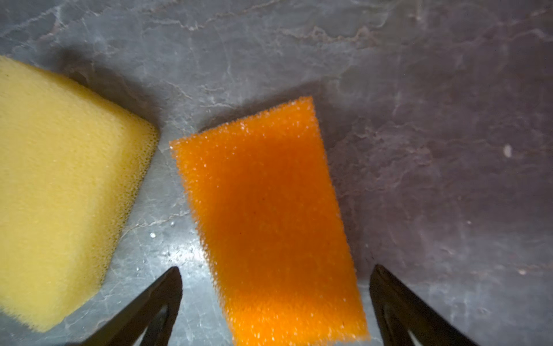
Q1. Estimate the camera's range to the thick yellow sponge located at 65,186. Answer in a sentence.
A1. Along the camera's viewing axis, the thick yellow sponge located at 65,186 is 3.5in out.

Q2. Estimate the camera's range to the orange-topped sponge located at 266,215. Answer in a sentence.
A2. Along the camera's viewing axis, the orange-topped sponge located at 266,215 is 3.8in out.

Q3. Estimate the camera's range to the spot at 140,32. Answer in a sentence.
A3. Along the camera's viewing axis, the spot at 140,32 is 4.2in out.

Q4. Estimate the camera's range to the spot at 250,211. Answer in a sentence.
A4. Along the camera's viewing axis, the spot at 250,211 is 3.9in out.

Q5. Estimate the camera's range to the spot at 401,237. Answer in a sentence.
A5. Along the camera's viewing axis, the spot at 401,237 is 4.4in out.

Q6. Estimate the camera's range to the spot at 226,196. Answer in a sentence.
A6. Along the camera's viewing axis, the spot at 226,196 is 3.8in out.

